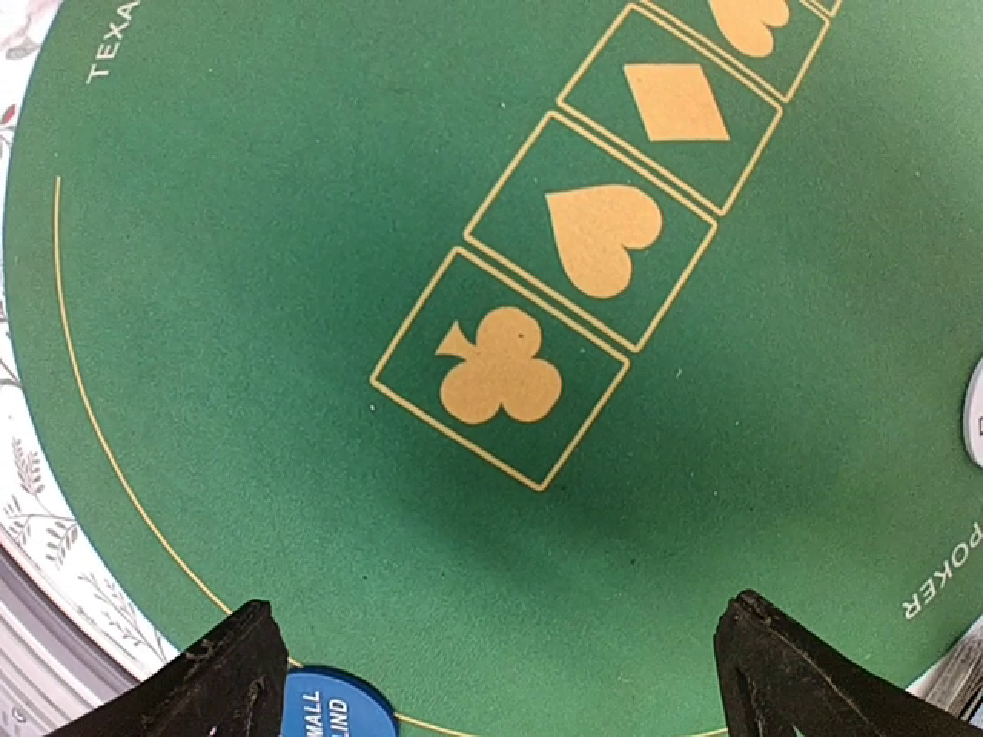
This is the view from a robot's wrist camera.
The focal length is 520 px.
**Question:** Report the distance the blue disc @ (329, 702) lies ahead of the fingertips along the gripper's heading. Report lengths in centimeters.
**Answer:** 2.1 cm

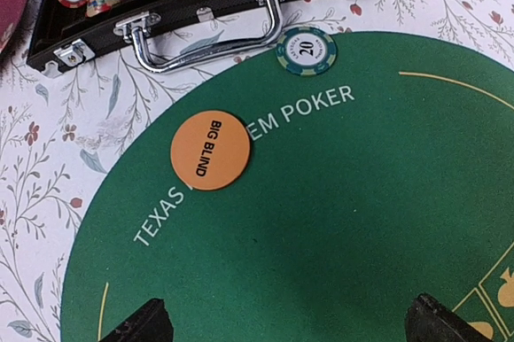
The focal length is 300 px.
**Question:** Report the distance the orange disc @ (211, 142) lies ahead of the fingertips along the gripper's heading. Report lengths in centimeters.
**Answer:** 10.2 cm

